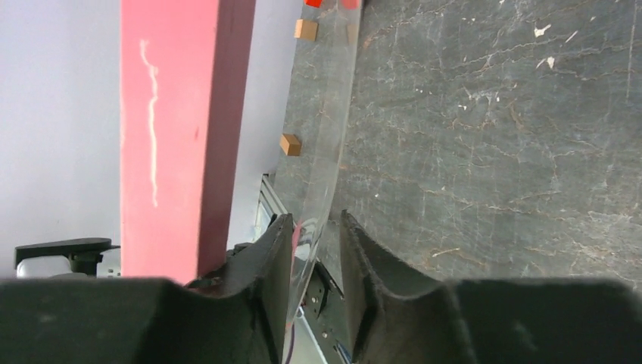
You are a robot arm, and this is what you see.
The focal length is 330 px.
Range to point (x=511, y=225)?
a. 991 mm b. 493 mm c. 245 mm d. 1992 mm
c. 245 mm

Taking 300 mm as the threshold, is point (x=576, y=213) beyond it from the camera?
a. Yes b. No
b. No

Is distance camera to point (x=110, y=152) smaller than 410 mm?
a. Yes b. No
b. No

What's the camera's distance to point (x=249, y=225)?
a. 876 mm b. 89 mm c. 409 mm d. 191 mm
a. 876 mm

